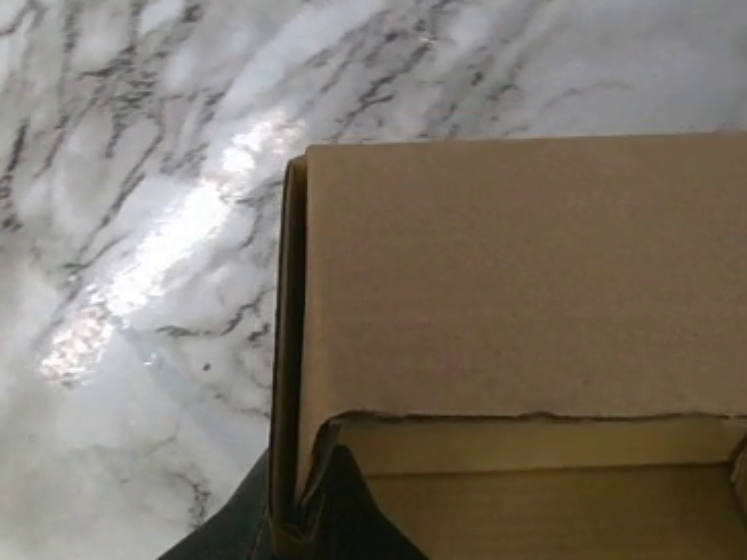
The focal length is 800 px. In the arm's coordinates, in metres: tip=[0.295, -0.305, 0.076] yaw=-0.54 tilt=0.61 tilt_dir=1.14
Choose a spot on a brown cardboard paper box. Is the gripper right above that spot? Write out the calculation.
Brown cardboard paper box: at (634, 371)
Going straight down, the gripper lands at: (336, 371)
Gap right in the picture ≈ 0.043 m
Gap up in the picture ≈ 0.033 m
Picture right, in the arm's axes = (cos(yaw), sin(yaw)) = (cos(-0.54), sin(-0.54)) = (0.858, -0.514)
Picture up, in the arm's axes = (-sin(yaw), cos(yaw)) = (0.514, 0.858)
Move = gap right · picture right + gap up · picture up = 0.043 · (0.858, -0.514) + 0.033 · (0.514, 0.858) = (0.054, 0.006) m
New position = tip + move = (0.295, -0.305) + (0.054, 0.006) = (0.349, -0.299) m
Distance to move = √(0.054² + 0.006²) = 0.054 m
Lined up (within 0.02 m)? 0.054 ≥ 0.02, so no
